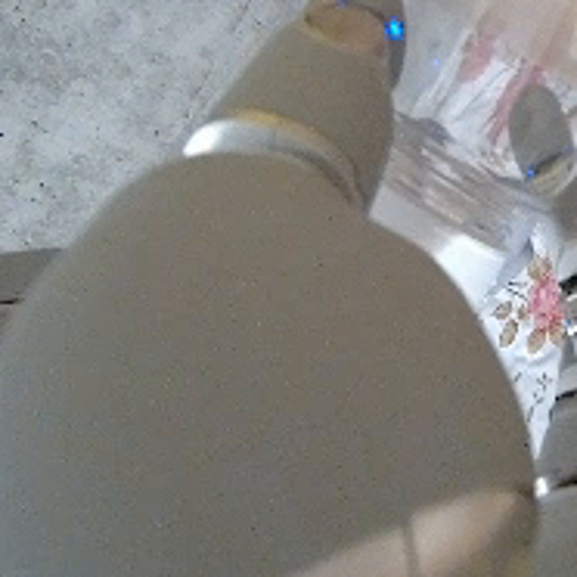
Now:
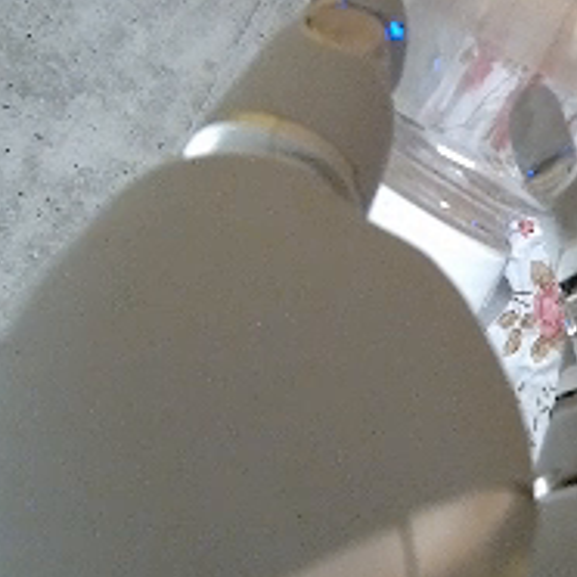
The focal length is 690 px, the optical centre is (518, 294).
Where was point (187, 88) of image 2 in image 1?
[183, 75]
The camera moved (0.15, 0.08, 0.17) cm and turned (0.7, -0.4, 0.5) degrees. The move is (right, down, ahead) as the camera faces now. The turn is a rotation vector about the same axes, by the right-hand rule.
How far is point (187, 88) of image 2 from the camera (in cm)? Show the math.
In image 1: (183, 75)
Lens distortion: small, but non-square pixels can throw off triangulation
Estimated depth ≈ 71.6 cm
